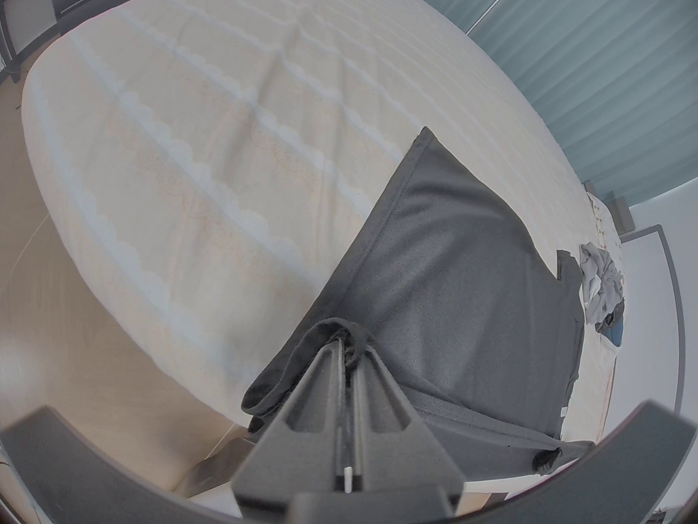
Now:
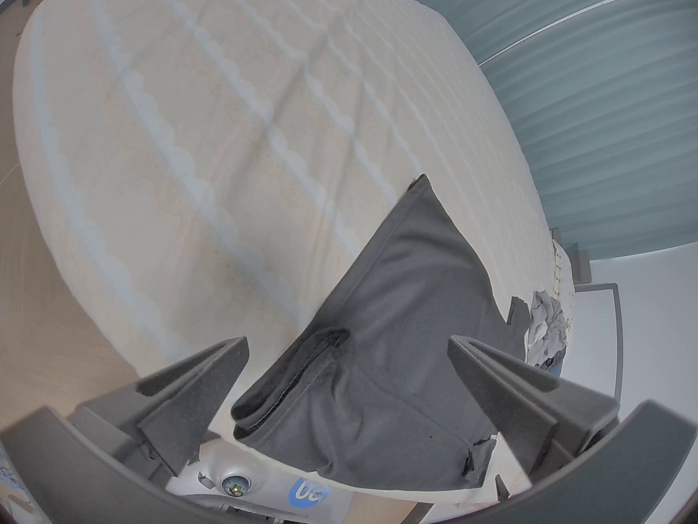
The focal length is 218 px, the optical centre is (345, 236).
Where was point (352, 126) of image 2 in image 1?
[339, 95]
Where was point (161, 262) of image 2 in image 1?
[166, 239]
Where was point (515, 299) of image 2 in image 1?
[560, 252]
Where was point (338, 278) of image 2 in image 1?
[351, 237]
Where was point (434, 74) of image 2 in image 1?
[417, 43]
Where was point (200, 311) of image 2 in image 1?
[207, 282]
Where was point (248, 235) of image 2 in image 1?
[249, 204]
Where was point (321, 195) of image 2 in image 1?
[319, 158]
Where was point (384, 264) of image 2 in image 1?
[401, 218]
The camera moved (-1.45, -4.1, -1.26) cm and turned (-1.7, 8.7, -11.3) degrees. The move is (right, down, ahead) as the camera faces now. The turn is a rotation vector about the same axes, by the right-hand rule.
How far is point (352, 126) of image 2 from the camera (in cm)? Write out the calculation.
Match in image 1: (339, 95)
Lens distortion: too large to triangulate
Estimated depth ≈ 21.2 cm
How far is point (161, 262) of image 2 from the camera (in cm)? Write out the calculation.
Match in image 1: (166, 239)
Lens distortion: too large to triangulate
Estimated depth ≈ 10.8 cm
